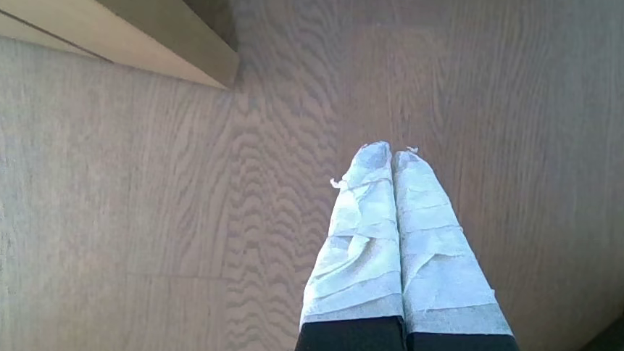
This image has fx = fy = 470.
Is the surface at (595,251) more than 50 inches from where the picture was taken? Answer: no
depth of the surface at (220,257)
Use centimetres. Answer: Somewhere near 60.1 centimetres.
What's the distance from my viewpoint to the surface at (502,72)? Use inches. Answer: Estimated at 22.8 inches.
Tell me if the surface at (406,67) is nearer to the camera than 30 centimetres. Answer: no
